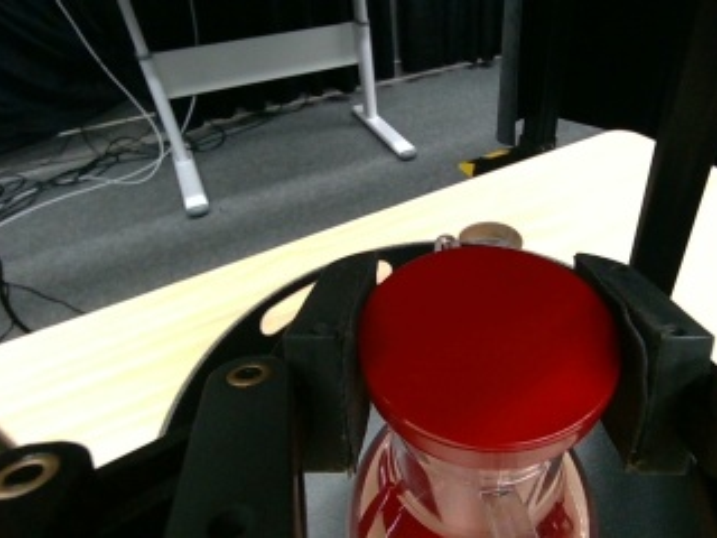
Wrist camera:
**Is the glossy red lid's width bigger than 7 cm? Yes or no?**
no

**Quick one: depth of the glossy red lid? A rough figure will do.**
8 cm

